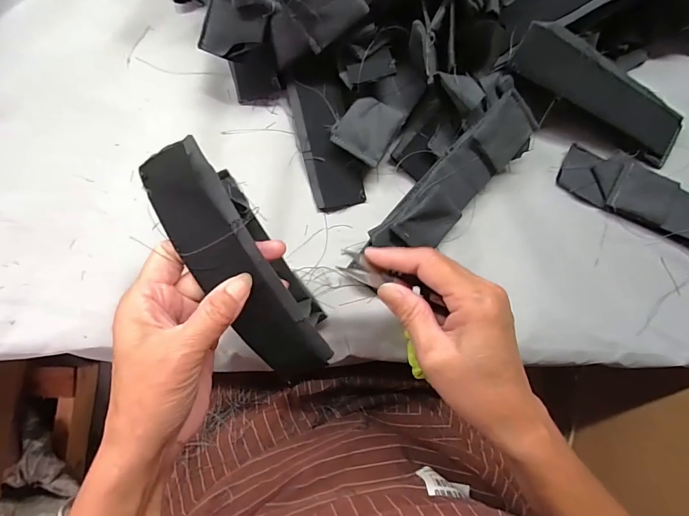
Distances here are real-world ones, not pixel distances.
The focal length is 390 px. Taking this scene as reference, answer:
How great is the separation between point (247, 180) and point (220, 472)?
9.94 inches

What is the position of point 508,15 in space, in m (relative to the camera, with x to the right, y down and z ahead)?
(0.138, -0.204, 0.329)

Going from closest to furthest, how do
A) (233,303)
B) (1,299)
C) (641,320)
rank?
1. (233,303)
2. (1,299)
3. (641,320)

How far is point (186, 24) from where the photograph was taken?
35.1cm

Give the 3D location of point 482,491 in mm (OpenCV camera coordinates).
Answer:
(115, 195, 325)

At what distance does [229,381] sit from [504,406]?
0.832 feet

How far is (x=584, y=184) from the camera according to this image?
1.185ft

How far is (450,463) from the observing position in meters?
0.340

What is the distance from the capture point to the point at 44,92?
1.089 ft

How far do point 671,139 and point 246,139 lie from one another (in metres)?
0.398

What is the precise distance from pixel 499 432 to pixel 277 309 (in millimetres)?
153

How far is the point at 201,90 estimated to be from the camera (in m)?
0.347

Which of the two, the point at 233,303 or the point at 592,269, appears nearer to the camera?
the point at 233,303

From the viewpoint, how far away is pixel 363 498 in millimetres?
250

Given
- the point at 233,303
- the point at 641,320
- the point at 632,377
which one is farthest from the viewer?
the point at 632,377

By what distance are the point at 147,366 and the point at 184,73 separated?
265mm

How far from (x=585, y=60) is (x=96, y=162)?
0.422 m

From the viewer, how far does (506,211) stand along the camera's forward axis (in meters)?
0.360

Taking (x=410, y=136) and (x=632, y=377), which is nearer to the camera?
(x=410, y=136)

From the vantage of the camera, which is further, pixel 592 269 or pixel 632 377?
pixel 632 377

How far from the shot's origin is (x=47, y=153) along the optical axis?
32.8 centimetres

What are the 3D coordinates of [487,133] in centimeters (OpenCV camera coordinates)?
(11.7, -10.2, 31.9)

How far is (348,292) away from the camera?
13.27 inches
